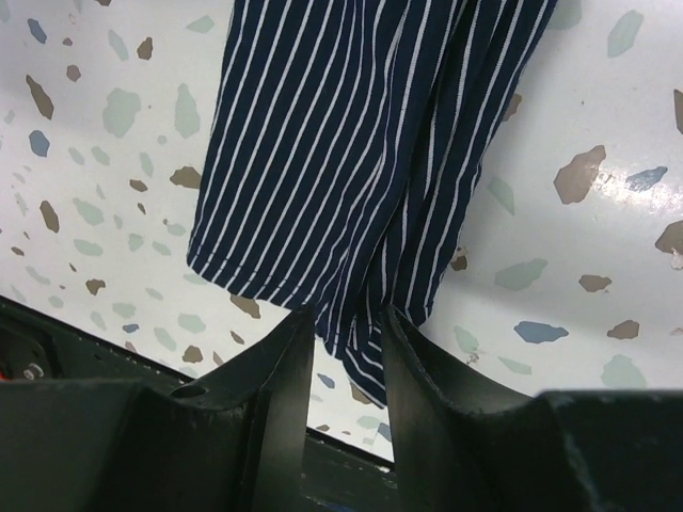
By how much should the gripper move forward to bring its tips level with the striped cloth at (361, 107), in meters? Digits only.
0.051
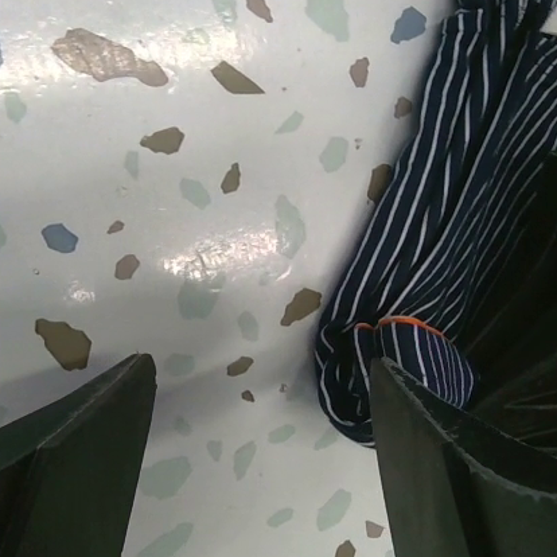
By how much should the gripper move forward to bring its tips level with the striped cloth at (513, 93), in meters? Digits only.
0.113
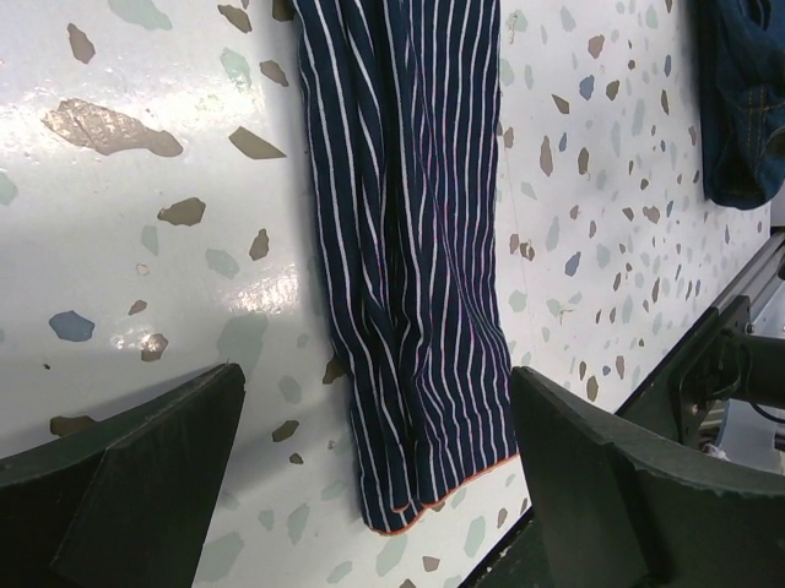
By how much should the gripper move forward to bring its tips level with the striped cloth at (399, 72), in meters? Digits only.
0.069
